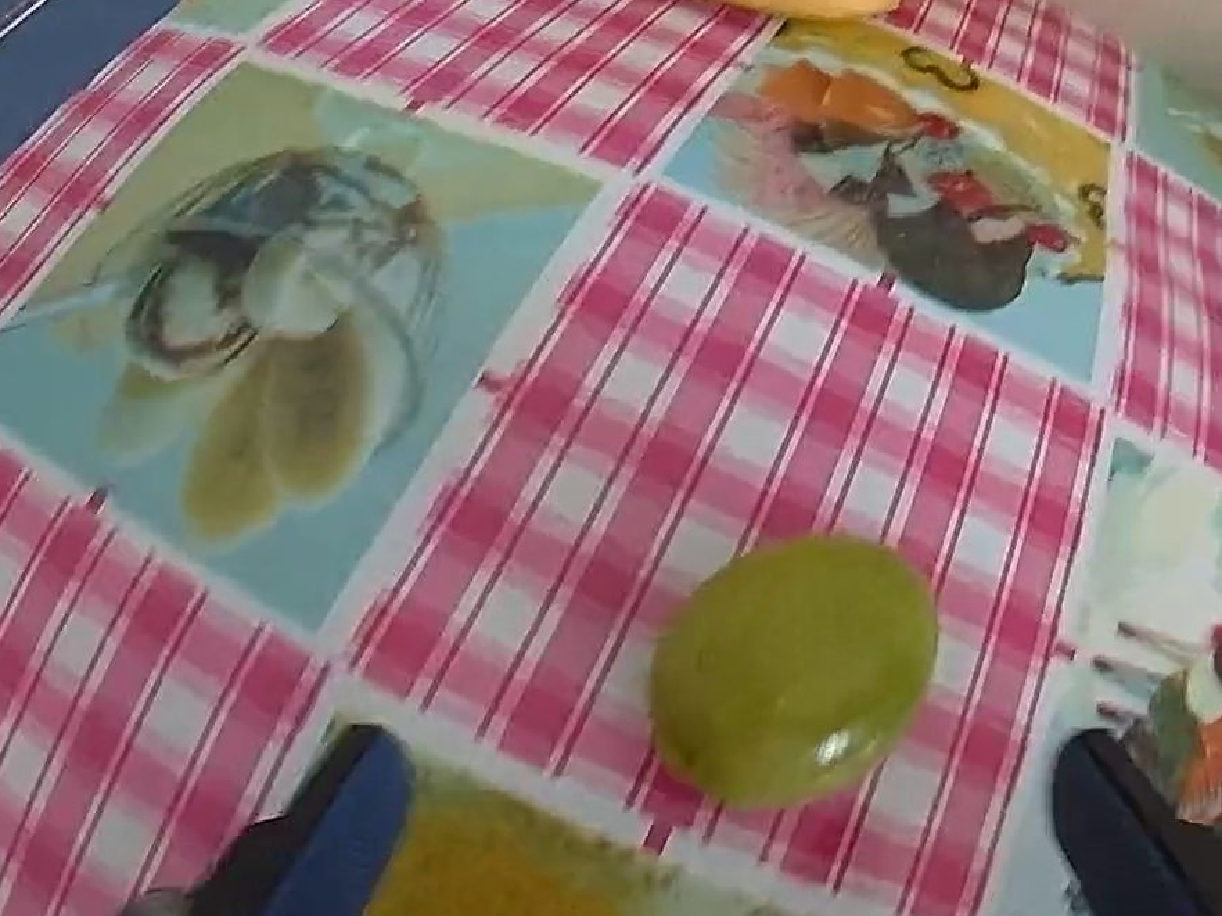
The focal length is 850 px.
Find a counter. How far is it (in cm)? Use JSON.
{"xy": [838, 383], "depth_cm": 17.7}
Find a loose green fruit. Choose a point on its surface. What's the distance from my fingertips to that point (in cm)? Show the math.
Where the fingertips would meet: at (720, 724), depth: about 13.1 cm
Loose green fruit: at (797, 670), depth: about 11.8 cm
Ahead = object depth - fingertip depth = 11.8 - 13.1 = -1.3 cm
Right of the fingertips: about 1.1 cm
Down from the fingertips: about -1.1 cm
Distance = sqrt(ahead^2 + right^2 + down^2) = sqrt((-1.3)^2 + 1.1^2 + (-1.1)^2) = 2.0 cm
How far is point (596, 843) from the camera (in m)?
0.132
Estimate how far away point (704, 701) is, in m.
0.116
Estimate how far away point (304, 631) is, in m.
0.134
